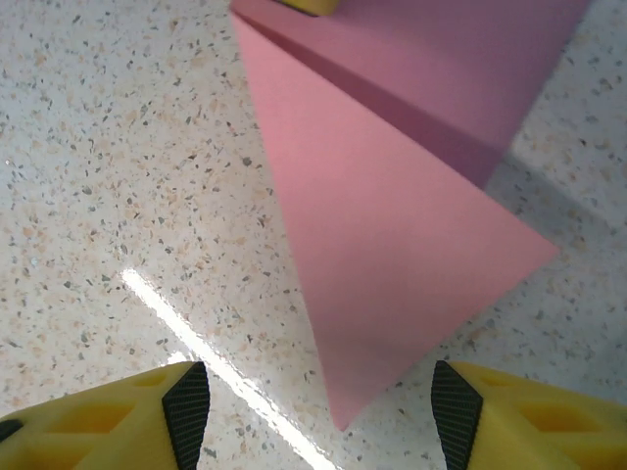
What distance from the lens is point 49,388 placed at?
0.16m

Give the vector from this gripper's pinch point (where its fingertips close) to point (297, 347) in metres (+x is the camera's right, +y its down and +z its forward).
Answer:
(-0.008, 0.005, 0.047)

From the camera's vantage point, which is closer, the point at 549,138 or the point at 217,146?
the point at 549,138

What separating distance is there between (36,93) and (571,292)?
22.7 centimetres

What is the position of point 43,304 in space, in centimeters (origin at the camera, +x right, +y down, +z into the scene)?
(-11.4, 2.7, 15.9)

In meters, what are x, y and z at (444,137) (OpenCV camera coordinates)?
(0.046, -0.036, 0.136)

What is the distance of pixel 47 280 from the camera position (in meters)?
0.16

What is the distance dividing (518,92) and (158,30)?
0.473 ft

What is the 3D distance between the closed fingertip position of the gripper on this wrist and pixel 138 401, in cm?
4.1

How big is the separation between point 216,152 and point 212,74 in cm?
3.2

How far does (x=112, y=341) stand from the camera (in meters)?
0.15

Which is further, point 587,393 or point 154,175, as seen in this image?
point 154,175

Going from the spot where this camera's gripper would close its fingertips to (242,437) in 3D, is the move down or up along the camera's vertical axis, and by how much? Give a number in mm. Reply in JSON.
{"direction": "down", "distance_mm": 39}

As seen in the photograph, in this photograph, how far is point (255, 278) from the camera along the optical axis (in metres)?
0.14

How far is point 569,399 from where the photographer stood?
6.8cm

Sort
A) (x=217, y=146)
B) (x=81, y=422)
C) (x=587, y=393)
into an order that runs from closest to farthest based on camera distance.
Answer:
1. (x=81, y=422)
2. (x=587, y=393)
3. (x=217, y=146)

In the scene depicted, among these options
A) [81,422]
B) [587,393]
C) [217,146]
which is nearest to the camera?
[81,422]

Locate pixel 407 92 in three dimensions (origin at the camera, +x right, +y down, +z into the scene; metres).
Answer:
(0.033, -0.053, 0.139)

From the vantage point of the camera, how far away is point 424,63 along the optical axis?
0.455 feet

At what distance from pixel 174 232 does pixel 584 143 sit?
0.495 ft

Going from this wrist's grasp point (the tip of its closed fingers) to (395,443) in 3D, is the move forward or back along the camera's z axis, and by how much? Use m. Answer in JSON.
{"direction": "forward", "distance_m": 0.038}

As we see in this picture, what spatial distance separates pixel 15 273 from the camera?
162 mm

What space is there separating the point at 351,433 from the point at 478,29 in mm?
151

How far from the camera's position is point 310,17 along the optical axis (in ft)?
0.48

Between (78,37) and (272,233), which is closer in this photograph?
(272,233)

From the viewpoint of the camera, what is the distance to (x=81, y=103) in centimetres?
16.3

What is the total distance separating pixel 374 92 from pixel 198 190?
7.7cm
